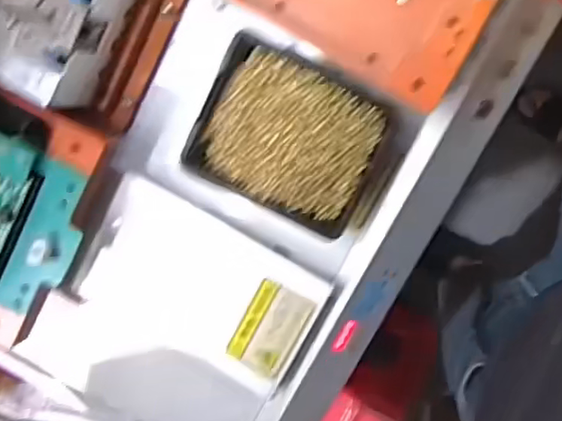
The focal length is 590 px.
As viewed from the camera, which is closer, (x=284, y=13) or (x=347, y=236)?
(x=284, y=13)

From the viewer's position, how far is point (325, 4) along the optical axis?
456mm

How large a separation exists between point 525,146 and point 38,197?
1274 mm

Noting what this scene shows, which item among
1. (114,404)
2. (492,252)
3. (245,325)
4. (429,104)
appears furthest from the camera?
(492,252)

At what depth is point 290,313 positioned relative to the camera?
509 millimetres

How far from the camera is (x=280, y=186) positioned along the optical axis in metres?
0.470

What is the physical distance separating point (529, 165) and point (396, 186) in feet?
3.702

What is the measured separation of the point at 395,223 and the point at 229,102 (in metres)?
0.173

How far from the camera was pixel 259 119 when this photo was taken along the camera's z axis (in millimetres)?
460

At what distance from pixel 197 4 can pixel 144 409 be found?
0.462m

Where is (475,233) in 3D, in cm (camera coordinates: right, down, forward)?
(51.5, 6.1, 150.1)

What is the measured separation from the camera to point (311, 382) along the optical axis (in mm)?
554

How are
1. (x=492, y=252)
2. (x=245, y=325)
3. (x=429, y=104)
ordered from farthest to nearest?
(x=492, y=252), (x=245, y=325), (x=429, y=104)

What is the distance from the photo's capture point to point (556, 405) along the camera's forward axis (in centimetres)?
33.2

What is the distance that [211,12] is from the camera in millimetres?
517

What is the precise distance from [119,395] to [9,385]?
15.2cm

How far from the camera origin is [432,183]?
50.3cm

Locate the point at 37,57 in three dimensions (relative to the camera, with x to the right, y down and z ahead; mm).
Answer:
(-174, -113, 473)

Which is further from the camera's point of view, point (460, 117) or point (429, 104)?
point (460, 117)

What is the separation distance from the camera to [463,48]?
0.407 m

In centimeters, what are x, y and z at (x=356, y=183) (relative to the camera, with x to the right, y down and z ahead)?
(6.2, -2.1, 46.9)

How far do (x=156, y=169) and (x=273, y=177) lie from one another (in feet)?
0.436

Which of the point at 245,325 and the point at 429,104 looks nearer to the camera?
the point at 429,104
